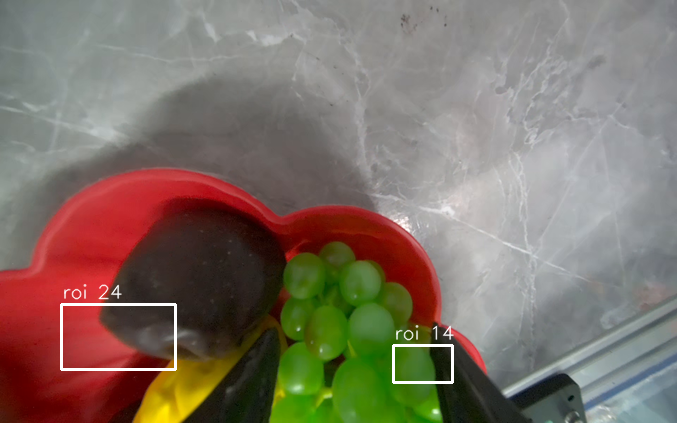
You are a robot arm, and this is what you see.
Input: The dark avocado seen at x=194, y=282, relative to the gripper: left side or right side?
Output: left
